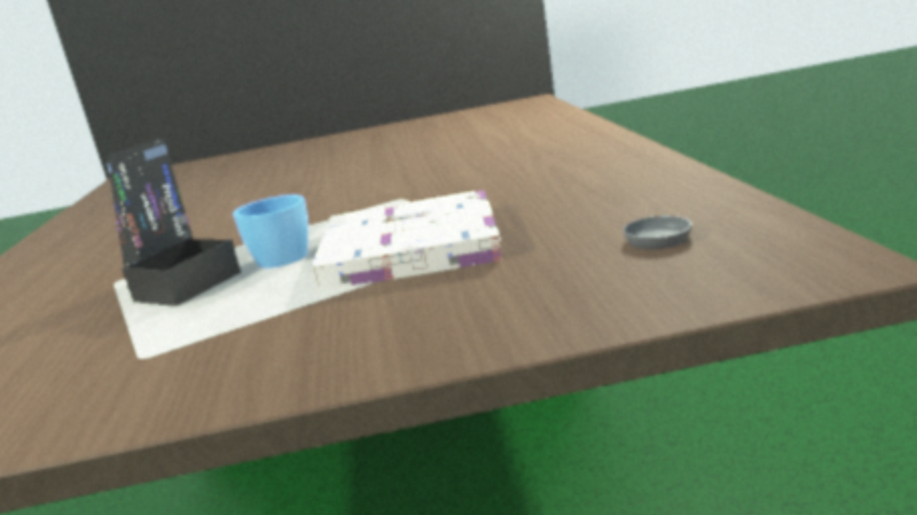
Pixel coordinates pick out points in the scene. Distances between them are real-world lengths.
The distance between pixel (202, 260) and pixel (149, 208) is 94 mm.
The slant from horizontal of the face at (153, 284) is 90°.
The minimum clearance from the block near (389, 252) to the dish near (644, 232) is 114 mm.
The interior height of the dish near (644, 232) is 10 mm.
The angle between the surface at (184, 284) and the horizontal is 90°.
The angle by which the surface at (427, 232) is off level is 1°.
